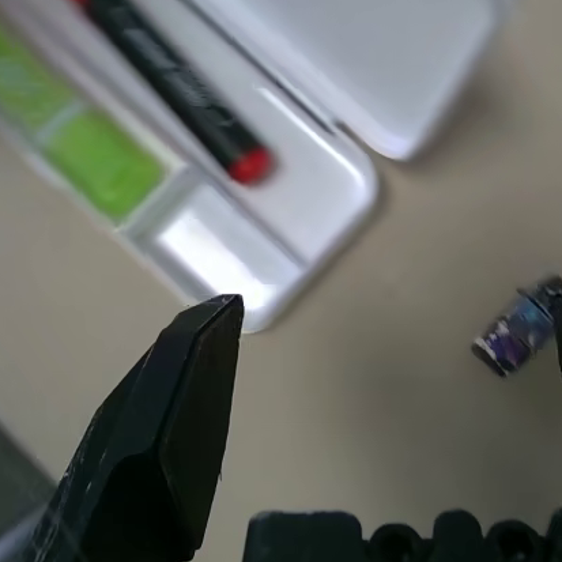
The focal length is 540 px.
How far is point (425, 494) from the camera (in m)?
0.214
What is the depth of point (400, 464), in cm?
21.5
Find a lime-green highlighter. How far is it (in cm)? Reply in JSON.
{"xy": [80, 140], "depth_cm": 21.9}
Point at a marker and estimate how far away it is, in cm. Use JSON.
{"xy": [170, 76], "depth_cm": 21.3}
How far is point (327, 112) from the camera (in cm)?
20.9
